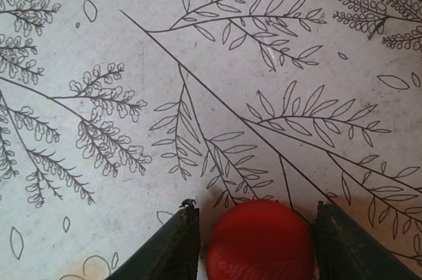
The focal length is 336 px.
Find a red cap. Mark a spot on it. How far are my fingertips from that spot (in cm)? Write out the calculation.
Where the fingertips would meet: at (257, 223), depth ≈ 9.6 cm
Red cap: at (261, 255), depth ≈ 8.7 cm
Ahead = object depth - fingertip depth = 8.7 - 9.6 = -0.9 cm
Right of the fingertips ≈ 0.1 cm
Down from the fingertips ≈ 0.6 cm
Total distance = sqrt(ahead^2 + right^2 + down^2) = sqrt((-0.9)^2 + 0.1^2 + 0.6^2) = 1.1 cm
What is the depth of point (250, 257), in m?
0.087
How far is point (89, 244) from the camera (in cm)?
10.2
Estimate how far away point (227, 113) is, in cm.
9.9
